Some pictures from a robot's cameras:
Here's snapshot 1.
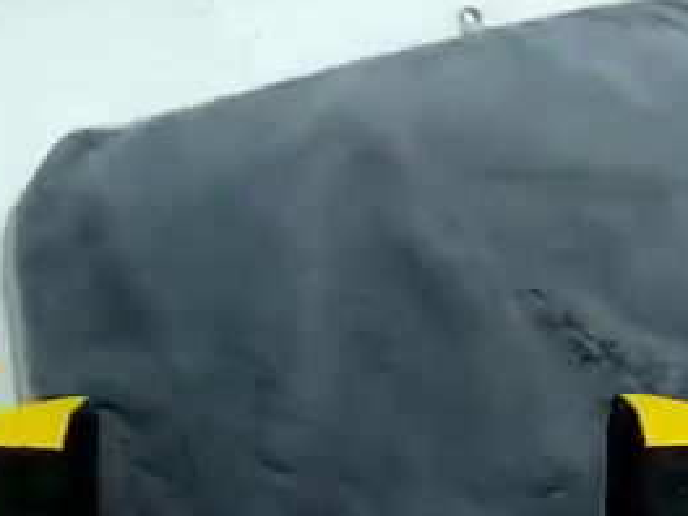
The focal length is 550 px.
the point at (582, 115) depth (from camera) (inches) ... 11.8
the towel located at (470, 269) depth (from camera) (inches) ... 8.4
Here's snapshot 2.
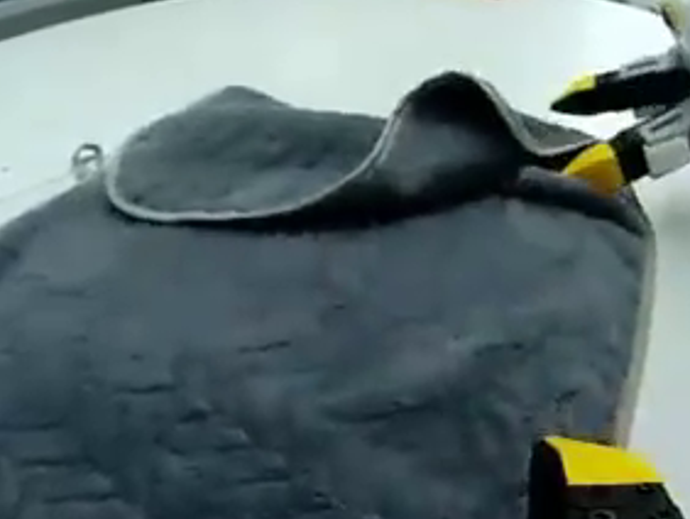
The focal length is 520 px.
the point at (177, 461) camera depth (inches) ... 6.2
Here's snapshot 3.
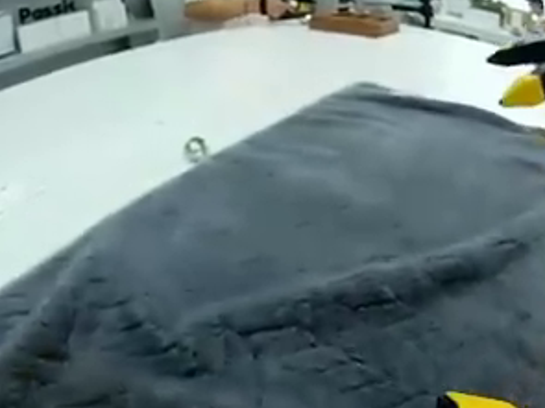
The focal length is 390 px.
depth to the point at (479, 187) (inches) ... 12.9
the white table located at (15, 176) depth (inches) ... 13.5
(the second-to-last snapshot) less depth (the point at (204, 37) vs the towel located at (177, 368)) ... towel located at (177, 368)
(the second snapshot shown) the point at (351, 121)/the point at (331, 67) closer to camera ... point at (351, 121)
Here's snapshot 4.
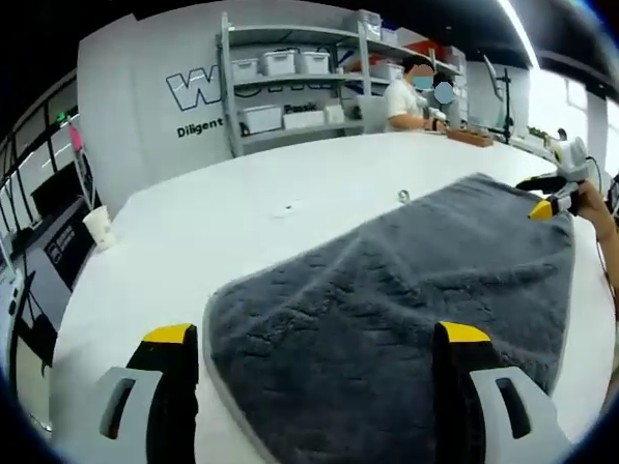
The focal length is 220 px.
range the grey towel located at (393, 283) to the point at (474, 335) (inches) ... 5.1
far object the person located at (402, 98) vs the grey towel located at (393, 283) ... person
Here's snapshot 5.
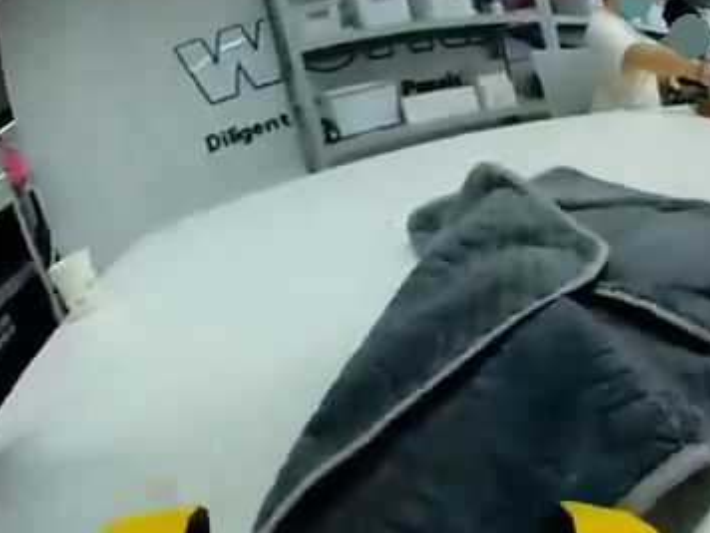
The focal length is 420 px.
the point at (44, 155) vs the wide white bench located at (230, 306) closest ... wide white bench located at (230, 306)
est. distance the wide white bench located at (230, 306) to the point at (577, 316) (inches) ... 12.0
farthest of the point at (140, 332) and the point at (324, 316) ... point at (140, 332)
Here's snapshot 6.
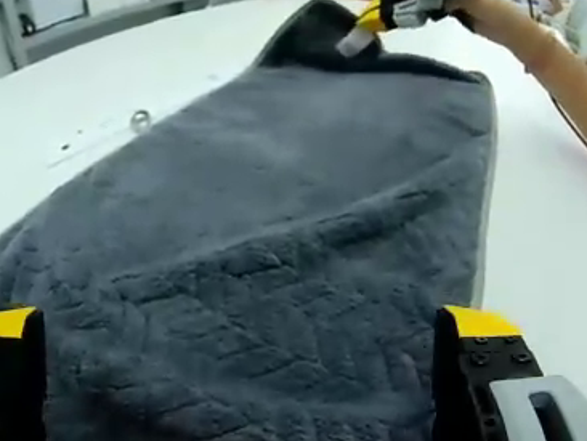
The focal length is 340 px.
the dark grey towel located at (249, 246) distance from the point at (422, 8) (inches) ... 13.3
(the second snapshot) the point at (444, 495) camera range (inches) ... 6.2
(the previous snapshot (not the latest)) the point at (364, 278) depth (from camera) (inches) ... 14.3
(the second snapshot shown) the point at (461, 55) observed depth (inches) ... 23.8
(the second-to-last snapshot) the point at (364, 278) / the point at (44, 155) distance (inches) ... 102.2
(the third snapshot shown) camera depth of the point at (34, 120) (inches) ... 19.6
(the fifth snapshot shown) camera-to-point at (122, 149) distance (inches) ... 86.6
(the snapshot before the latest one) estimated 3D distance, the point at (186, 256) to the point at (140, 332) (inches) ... 10.0
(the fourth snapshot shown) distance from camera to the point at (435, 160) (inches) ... 23.7
